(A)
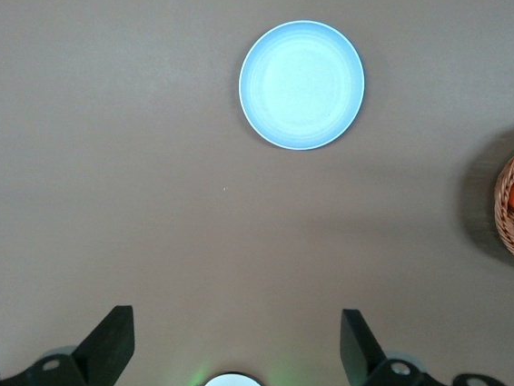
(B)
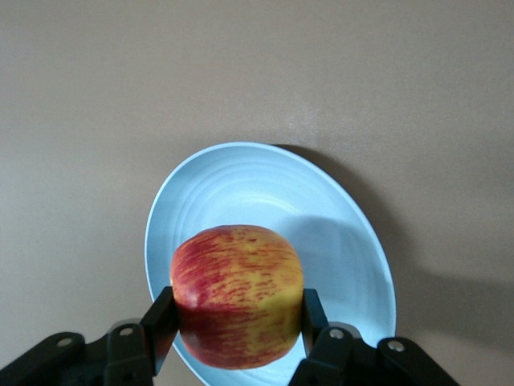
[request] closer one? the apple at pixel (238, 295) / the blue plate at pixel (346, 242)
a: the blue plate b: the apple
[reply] b
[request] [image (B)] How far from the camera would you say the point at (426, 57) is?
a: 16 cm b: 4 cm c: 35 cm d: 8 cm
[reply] a
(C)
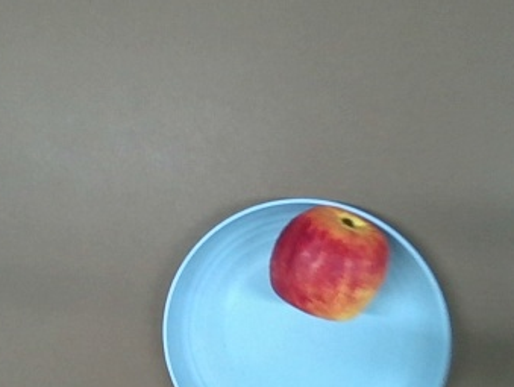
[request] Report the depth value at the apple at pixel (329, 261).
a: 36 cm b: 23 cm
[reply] a
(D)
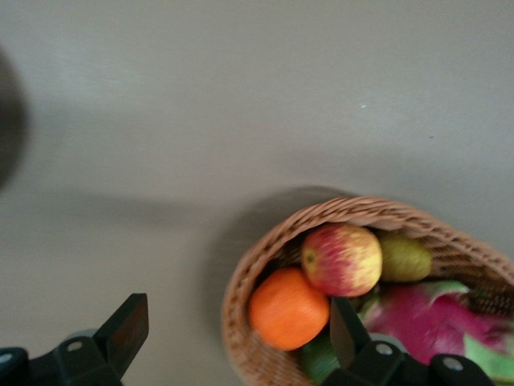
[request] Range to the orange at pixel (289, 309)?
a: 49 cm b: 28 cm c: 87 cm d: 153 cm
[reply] b
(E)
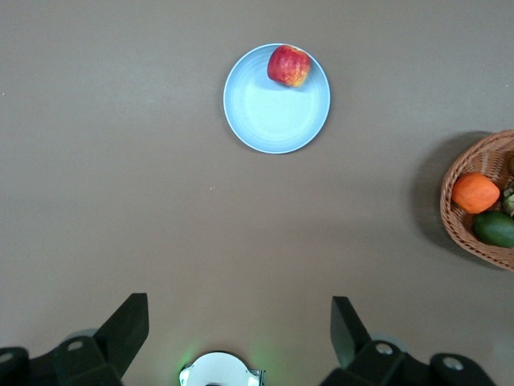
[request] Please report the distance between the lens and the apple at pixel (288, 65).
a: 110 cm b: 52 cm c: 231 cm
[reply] b
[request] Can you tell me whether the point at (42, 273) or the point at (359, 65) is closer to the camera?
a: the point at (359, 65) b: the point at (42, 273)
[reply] a
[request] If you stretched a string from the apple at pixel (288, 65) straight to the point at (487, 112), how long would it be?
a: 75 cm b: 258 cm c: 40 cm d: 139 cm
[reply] c
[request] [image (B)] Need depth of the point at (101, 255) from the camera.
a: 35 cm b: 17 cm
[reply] a
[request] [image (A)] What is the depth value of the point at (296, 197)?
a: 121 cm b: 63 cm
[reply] b
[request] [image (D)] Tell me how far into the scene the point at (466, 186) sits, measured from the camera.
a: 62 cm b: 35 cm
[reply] b
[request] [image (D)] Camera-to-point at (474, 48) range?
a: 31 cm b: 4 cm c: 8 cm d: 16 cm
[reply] a
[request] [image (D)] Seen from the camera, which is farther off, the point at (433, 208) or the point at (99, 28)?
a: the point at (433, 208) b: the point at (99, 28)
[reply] a
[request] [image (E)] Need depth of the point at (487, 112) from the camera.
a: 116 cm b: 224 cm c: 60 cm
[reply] c
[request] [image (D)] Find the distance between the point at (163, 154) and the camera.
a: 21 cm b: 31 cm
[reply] b
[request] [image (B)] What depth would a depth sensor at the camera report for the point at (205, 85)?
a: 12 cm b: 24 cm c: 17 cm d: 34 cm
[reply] b
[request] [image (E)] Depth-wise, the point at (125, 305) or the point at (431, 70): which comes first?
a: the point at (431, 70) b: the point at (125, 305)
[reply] b
